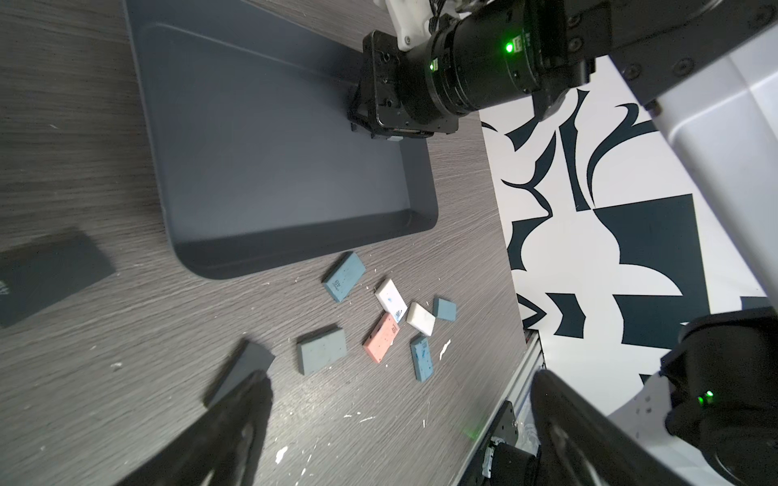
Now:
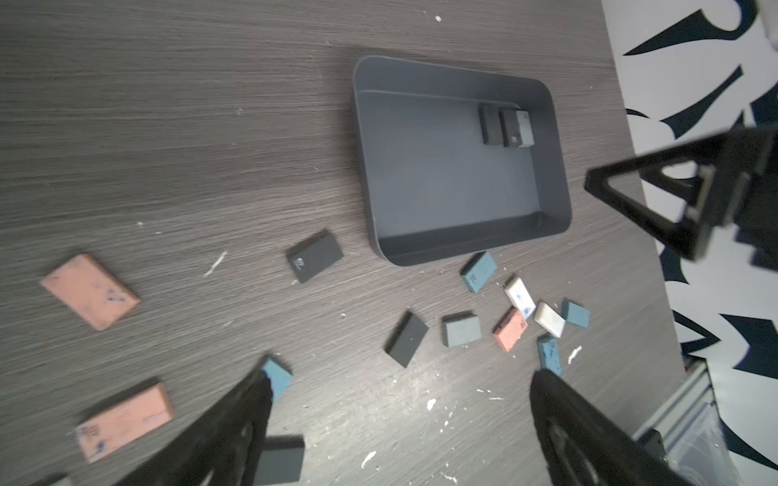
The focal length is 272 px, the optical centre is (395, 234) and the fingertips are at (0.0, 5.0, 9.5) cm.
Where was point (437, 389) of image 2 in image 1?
[290, 432]
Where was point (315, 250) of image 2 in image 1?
[45, 267]
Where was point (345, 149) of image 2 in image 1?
[123, 104]
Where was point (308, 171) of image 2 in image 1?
[35, 130]
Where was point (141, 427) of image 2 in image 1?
out of view
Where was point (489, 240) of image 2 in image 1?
[355, 238]
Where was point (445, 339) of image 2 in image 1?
[301, 365]
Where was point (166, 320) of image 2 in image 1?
out of view
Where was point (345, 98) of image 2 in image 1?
[121, 26]
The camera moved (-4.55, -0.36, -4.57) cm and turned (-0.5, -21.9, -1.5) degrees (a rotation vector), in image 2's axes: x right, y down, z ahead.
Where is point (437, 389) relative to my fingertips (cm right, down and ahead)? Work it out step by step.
In image 1: (290, 432)
Lens distortion: small
Without the rotation = (290, 432) rotated by (0.5, 21.9, 1.5) degrees = (394, 413)
Shift in x = 394 - 437 = -43 px
Pixels from centre = 394 - 395 = -1 px
Depth = (focal length * move right - pixels from centre * move ahead) / shift = (272 * (-4.55) - (-1) * (-4.57)) / (-43) = (-1237.6 - 4.57) / (-43) = -1242.17 / (-43) = 28.9 cm
Right of the camera ≈ 4.4 cm
Down from the camera ≈ 15.6 cm
Offset = (right, down, depth) - fingertips = (4.4, 15.6, 28.9) - (0.0, 5.0, 9.5) = (4.4, 10.6, 19.4) cm
Would the fingertips close on that exact spot? no
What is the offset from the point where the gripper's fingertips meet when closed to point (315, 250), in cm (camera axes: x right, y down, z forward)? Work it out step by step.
In image 1: (45, 267)
Lens distortion: small
Without the rotation = (45, 267) rotated by (0.5, 21.9, 1.5) degrees = (236, 250)
Shift in x = 236 - 315 = -79 px
Pixels from centre = 236 - 395 = -159 px
Depth = (focal length * move right - pixels from centre * move ahead) / shift = (272 * (-4.55) - (-159) * (-4.57)) / (-79) = (-1237.6 - 726.63) / (-79) = -1964.23 / (-79) = 24.9 cm
Right of the camera = (x - centre x) * depth / focal length = (315 - 395) * 24.9 / 272 = -7.3 cm
Down from the camera = (y - centre y) * depth / focal length = (250 - 234) * 24.9 / 272 = 1.5 cm
Offset = (right, down, depth) - fingertips = (-7.3, 1.5, 24.9) - (0.0, 5.0, 9.5) = (-7.3, -3.5, 15.4) cm
Would the fingertips close on that exact spot? no
